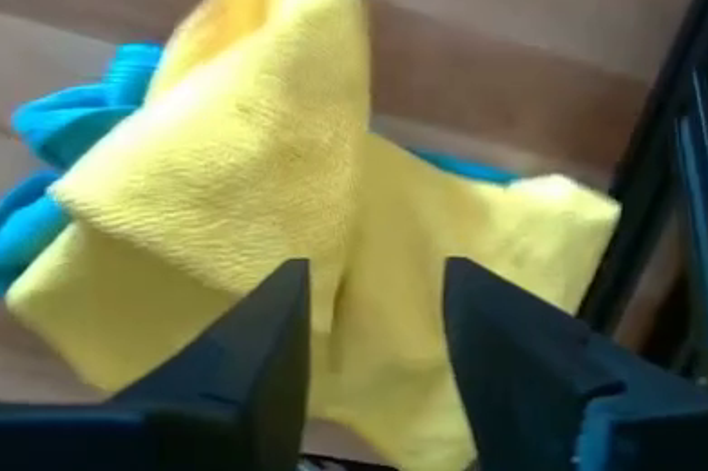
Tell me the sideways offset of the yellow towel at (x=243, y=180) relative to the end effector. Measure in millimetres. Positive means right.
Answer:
-38
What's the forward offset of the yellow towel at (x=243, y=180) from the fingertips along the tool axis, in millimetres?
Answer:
78
